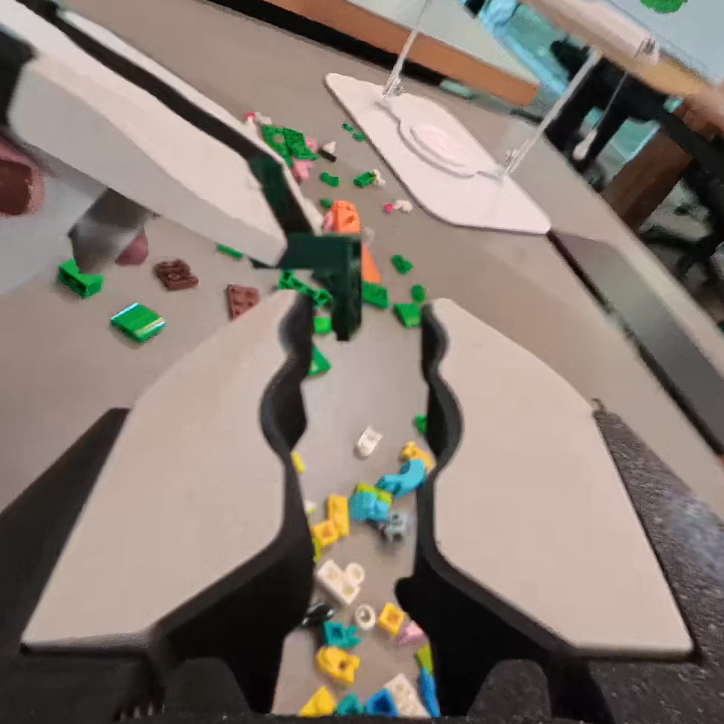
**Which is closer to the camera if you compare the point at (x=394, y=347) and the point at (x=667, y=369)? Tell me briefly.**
The point at (x=394, y=347), I think.

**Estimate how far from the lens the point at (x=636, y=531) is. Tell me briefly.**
About 7.5 centimeters.

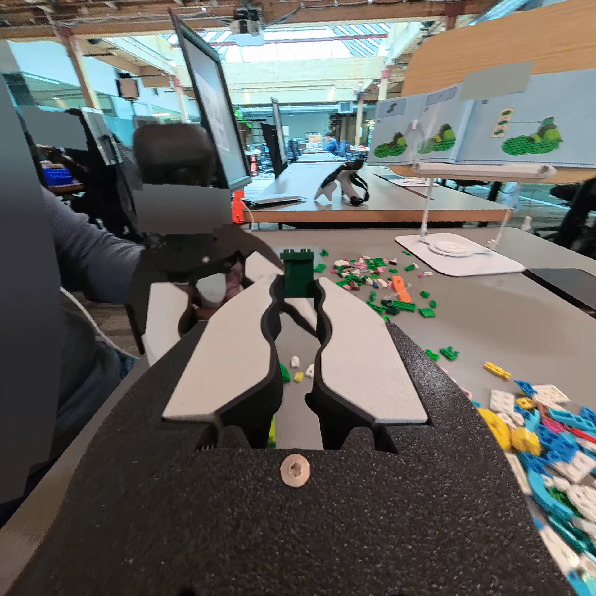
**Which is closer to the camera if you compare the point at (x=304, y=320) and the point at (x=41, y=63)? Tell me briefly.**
The point at (x=304, y=320), I think.

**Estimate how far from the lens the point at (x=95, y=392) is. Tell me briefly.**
About 33.2 centimeters.

